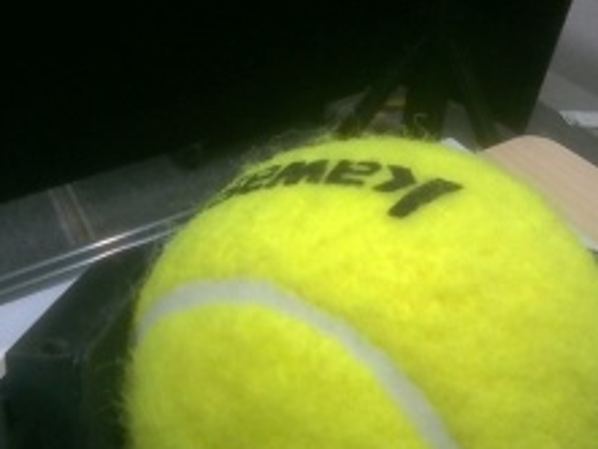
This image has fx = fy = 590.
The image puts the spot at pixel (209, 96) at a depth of 4.2 ft.
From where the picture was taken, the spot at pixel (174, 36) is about 3.7 ft away.
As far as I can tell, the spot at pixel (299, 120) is 4.7 ft from the camera.
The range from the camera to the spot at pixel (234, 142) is 4.7 ft.
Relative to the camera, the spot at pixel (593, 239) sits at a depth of 1.3 ft.
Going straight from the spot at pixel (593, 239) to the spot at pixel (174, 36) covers 3.1 ft.
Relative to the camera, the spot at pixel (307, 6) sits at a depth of 4.0 ft.
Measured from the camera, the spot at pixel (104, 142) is 4.0 ft away.
